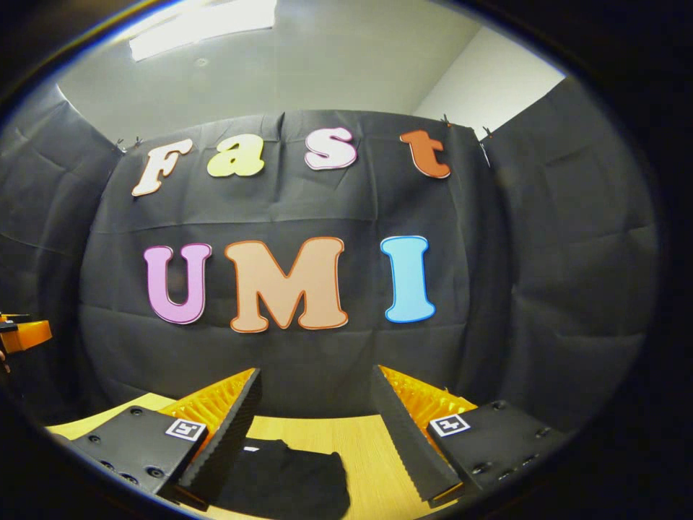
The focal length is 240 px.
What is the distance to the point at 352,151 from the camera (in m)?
0.78

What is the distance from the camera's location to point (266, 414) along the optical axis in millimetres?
546

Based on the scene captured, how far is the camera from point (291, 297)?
634mm

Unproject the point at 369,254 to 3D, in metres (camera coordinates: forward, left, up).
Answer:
(0.690, -0.069, 0.019)

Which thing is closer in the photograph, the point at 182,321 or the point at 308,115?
the point at 182,321

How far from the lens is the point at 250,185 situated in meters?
0.70

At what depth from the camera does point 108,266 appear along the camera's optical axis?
570 millimetres

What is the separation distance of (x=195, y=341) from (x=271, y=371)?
26.1 cm

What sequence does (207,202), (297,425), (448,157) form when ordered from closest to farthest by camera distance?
1. (297,425)
2. (207,202)
3. (448,157)

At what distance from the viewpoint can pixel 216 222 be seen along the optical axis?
0.66m

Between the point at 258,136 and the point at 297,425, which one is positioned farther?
the point at 258,136

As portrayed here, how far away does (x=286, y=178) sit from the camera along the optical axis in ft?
2.37

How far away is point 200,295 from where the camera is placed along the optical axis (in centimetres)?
60.1

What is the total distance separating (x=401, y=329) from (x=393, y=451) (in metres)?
0.39

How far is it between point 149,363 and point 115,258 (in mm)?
477

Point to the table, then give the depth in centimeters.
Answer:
(358, 448), 41.0 centimeters

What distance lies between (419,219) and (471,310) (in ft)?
1.20

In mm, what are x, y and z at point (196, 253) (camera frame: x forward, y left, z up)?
(625, 453, 32)
